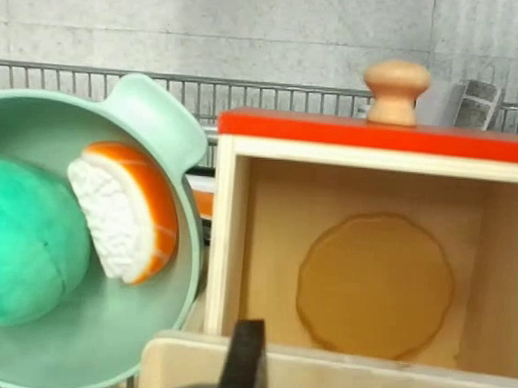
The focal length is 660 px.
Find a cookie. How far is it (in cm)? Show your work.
Location: (374, 286)
Endpoints: (298, 273), (454, 295)
Span in the image = √((454 − 298)² + (295 − 273)²) = 158 px
Actual span ≈ 6.7 cm
Distance from the camera = focal length × actual span / span in the image = 660 × 6.7 / 158 = 28.0 cm
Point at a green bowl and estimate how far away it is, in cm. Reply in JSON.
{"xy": [44, 347], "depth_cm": 28.1}
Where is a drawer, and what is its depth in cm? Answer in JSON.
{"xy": [408, 138], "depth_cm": 19.2}
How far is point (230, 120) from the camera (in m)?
0.189
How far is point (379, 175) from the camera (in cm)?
27.5
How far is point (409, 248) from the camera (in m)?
0.276
